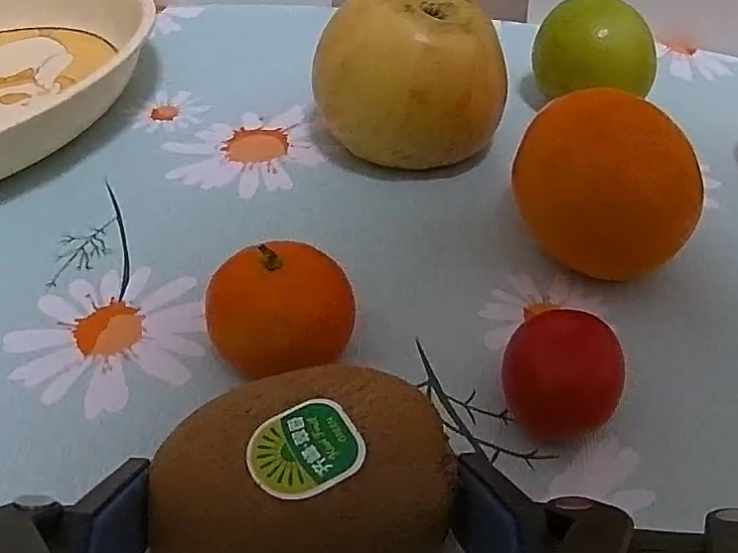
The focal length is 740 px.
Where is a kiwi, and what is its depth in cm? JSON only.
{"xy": [301, 500], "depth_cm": 12.3}
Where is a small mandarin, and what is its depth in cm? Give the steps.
Location: (281, 307)
Endpoints: (206, 322), (352, 291)
Apparent span = sqrt((352 - 206)**2 + (322 - 291)**2) = 149 px
True span ~ 3.8 cm
Depth = focal length * true span / apparent span = 740 * 3.8 / 149 = 18.9 cm
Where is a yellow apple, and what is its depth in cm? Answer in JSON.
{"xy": [410, 73], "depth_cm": 23.1}
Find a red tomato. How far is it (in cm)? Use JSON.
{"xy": [564, 371], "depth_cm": 16.5}
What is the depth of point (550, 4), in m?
0.345
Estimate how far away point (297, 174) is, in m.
0.266
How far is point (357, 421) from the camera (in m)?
0.132
